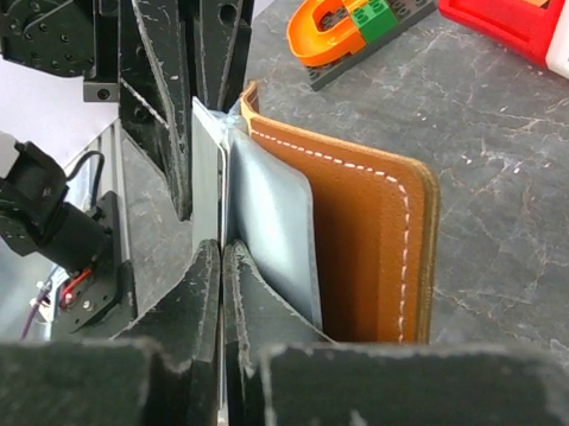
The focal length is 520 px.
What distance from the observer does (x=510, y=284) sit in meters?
0.278

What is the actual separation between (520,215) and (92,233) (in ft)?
1.360

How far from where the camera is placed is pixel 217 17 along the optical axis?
0.653 ft

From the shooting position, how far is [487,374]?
0.035m

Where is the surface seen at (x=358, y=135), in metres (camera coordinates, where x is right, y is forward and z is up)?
(0.058, 0.418, 0.062)

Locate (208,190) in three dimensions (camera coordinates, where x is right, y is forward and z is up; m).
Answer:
(-0.025, 0.167, 0.007)

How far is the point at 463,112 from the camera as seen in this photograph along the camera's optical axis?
1.197 ft

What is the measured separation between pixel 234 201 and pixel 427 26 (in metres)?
0.373

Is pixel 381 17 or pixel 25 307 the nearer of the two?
pixel 381 17

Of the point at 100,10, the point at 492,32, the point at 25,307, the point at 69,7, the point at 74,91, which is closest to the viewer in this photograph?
the point at 100,10

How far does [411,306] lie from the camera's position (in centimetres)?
10.4

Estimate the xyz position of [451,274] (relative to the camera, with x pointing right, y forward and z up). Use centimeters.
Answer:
(9.3, 30.1, -3.4)

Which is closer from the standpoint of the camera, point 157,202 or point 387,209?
point 387,209

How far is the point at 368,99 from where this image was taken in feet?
1.439

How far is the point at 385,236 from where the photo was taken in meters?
0.107

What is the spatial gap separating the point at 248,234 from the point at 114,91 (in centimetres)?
14.5

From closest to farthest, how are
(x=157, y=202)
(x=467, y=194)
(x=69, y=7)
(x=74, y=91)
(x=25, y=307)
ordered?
1. (x=69, y=7)
2. (x=467, y=194)
3. (x=157, y=202)
4. (x=25, y=307)
5. (x=74, y=91)

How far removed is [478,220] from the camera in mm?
310

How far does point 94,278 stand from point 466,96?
1.276 ft

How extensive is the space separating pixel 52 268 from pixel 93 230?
0.119m

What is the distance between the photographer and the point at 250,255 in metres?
0.128

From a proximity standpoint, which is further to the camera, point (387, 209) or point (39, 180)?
point (39, 180)

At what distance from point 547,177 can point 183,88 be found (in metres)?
0.215
